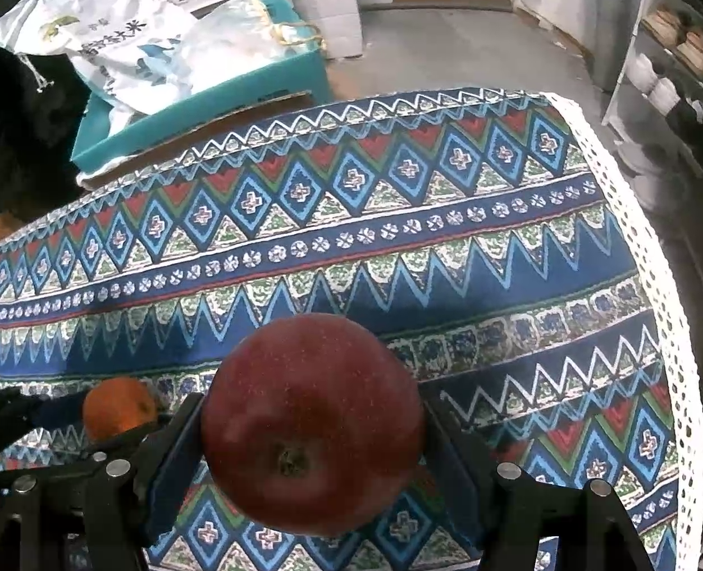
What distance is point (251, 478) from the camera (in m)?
0.077

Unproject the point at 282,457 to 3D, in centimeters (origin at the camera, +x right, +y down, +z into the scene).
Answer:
(-1.6, 4.2, 7.7)

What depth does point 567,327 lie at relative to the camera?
0.164 meters

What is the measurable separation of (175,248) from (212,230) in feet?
0.100

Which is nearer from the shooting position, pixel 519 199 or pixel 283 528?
pixel 283 528

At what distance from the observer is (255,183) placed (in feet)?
0.745

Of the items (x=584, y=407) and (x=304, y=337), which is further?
(x=584, y=407)

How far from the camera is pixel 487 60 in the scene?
2.934ft

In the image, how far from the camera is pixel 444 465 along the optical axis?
3.32 inches

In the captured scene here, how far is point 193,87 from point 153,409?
390mm

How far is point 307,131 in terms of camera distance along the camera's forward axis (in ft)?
0.752

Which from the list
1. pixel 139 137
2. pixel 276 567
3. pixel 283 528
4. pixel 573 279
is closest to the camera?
pixel 283 528

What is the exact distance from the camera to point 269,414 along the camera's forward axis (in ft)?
0.253

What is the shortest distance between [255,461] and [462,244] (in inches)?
6.58

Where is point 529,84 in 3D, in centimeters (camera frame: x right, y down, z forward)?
(55.9, -62.0, 83.0)

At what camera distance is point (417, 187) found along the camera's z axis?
0.217 m

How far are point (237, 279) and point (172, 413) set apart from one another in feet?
0.308

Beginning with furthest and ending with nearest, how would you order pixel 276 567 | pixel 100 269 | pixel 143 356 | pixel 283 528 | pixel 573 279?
pixel 100 269, pixel 143 356, pixel 573 279, pixel 276 567, pixel 283 528

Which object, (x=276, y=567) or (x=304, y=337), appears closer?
(x=304, y=337)

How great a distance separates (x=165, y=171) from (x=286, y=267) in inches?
4.92

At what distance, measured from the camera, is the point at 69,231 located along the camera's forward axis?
0.227m

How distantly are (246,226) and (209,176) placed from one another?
52 millimetres

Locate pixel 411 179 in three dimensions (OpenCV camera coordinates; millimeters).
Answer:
(40, -69, 219)
